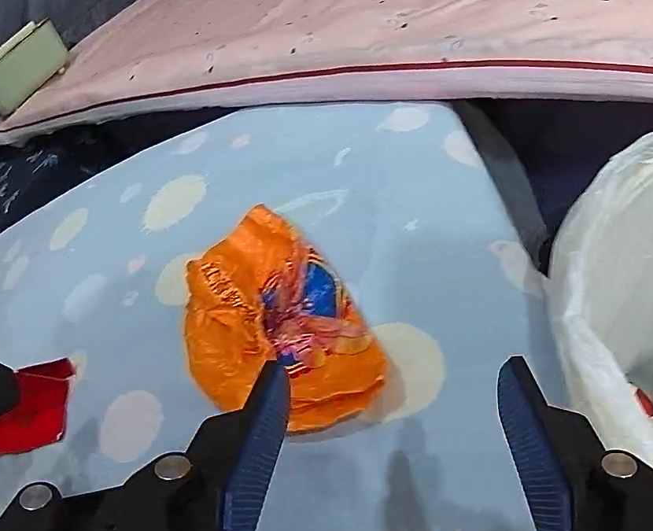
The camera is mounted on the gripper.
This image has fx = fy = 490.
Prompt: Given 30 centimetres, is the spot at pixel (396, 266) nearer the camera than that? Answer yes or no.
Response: Yes.

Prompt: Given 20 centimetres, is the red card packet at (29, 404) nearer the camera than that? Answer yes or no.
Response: No.

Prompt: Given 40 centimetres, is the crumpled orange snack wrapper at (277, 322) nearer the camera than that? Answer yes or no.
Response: Yes.

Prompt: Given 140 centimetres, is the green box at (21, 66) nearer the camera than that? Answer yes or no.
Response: Yes.

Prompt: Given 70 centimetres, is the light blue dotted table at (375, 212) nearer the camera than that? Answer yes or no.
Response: Yes.

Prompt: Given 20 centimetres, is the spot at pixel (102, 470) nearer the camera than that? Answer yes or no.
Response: No.

